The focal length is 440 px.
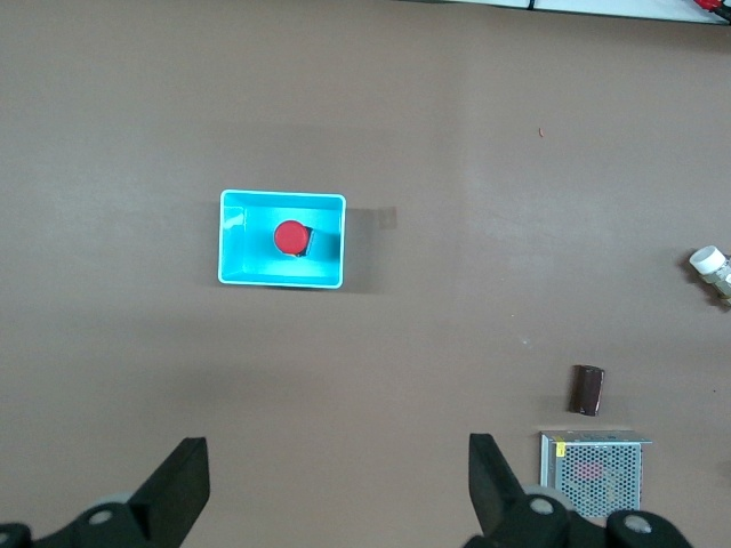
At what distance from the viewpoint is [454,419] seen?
0.590 metres

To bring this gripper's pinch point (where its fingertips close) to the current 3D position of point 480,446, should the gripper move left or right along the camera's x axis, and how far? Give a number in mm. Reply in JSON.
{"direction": "right", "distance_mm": 45}

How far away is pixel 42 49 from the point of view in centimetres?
56.6

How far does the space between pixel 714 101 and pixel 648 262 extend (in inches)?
8.91

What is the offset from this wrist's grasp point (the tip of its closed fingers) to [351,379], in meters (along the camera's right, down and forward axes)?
(-0.013, 0.071, 0.422)

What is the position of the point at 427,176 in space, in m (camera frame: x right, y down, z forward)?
(0.077, -0.134, 0.578)

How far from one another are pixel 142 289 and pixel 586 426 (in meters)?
0.620

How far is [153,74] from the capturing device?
56.8cm

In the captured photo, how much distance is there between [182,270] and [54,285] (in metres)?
0.170

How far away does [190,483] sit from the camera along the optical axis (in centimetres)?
13.5

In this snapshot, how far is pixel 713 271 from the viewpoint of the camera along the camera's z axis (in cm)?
55.5

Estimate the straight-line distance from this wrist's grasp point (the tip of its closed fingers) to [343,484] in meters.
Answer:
0.478

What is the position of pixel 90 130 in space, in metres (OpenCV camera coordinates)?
(-0.362, -0.193, 0.571)

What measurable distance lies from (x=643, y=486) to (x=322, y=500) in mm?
435

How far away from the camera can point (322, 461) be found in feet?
1.935

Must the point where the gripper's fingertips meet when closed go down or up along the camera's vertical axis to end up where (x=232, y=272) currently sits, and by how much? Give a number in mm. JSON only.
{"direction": "up", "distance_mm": 70}

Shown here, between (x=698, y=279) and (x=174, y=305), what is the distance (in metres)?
0.697

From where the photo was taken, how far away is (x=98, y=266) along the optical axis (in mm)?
577

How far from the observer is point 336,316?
0.583m

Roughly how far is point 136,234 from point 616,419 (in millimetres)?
684

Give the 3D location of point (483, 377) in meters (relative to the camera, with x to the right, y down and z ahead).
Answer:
(0.152, 0.131, 0.588)

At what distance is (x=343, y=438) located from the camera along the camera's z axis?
1.933 ft
